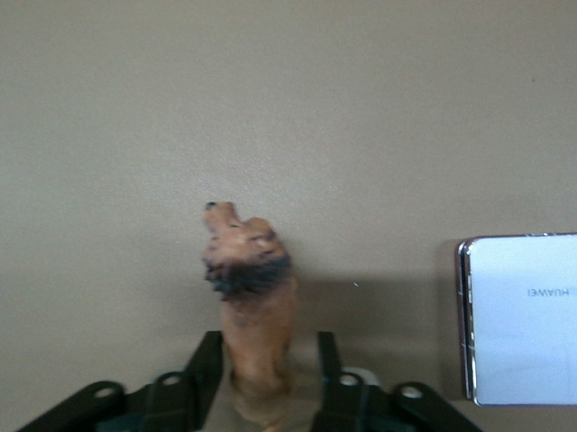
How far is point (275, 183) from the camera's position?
191 mm

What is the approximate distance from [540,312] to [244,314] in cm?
14.0

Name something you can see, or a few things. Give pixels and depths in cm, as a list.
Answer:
- lion (256, 297): 13.0 cm
- phone (527, 320): 16.5 cm

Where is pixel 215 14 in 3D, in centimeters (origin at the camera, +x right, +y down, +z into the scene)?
(-4.3, -11.6, 19.5)

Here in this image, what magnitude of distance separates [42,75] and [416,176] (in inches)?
8.58

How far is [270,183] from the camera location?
191 mm

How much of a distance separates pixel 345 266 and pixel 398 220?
38mm

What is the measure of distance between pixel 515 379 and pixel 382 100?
0.508ft

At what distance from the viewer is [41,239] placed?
0.19 meters

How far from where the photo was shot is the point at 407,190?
189 millimetres

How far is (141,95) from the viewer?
7.68 inches

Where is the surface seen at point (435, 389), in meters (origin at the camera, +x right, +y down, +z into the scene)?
(0.077, 0.091, 0.185)

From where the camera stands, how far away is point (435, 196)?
7.40 inches

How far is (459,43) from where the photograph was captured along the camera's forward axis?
19.0cm

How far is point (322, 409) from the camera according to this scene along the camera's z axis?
0.10 meters
